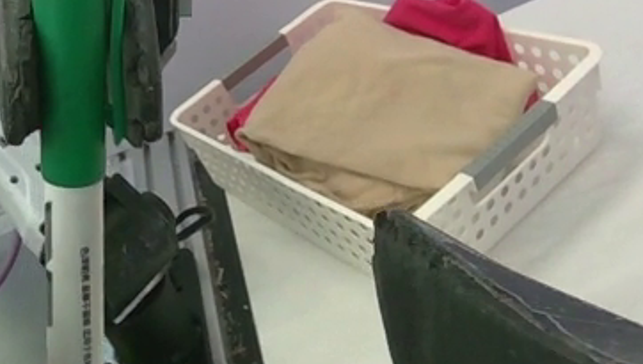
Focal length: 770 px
[request] Need depth of the marker at column 73, row 155 from the camera.
[reply] 11.7 centimeters.
[request] Let me know the depth of pixel column 466, row 57.
[reply] 58.8 centimeters.
[request] Looking at this photo, is pixel column 306, row 116 or pixel column 84, row 189 farther from where the picture was taken?
[reply] Pixel column 306, row 116.
